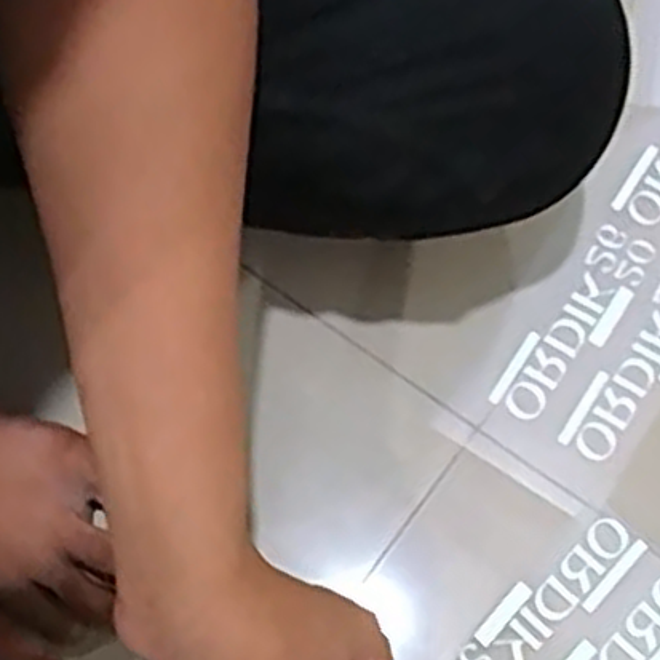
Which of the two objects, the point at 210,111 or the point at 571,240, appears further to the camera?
the point at 571,240

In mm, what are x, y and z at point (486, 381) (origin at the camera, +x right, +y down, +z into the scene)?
(78, 26, 539)

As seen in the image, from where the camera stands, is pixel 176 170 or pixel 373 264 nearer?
pixel 176 170

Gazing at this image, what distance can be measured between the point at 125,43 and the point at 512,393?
0.874ft

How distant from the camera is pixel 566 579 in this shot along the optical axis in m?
0.498

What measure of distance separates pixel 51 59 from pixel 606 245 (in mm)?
309

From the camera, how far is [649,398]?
1.751ft

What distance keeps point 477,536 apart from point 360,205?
0.685 ft

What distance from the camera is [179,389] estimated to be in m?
0.380

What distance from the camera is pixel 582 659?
48.4 cm

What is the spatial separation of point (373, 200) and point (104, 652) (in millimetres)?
241

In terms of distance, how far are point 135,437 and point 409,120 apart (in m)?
0.162

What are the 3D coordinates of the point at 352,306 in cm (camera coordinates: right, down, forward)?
(1.1, -1.2, 55.7)

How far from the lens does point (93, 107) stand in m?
0.370

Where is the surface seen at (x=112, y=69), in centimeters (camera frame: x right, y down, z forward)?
(-7.1, -8.4, 36.4)

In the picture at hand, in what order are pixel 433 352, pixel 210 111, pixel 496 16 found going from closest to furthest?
pixel 210 111 < pixel 496 16 < pixel 433 352

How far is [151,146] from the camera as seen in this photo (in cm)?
36.8

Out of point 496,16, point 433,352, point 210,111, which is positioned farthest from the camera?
point 433,352

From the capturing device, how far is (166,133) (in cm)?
36.6

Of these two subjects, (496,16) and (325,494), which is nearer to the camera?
(496,16)

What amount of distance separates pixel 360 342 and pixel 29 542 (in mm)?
188

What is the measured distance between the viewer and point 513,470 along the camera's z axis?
1.715 ft

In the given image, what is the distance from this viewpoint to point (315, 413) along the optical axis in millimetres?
565
